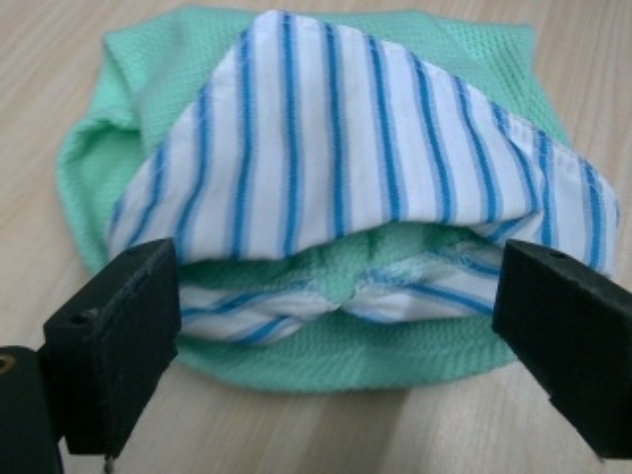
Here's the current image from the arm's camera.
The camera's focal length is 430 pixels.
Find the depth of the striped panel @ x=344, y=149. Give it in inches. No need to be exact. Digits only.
5

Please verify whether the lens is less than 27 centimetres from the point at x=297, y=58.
yes

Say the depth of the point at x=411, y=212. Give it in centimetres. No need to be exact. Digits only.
11

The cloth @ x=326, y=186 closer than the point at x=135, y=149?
yes

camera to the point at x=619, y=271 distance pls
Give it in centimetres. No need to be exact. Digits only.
15

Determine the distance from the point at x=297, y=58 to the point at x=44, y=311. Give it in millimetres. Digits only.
111

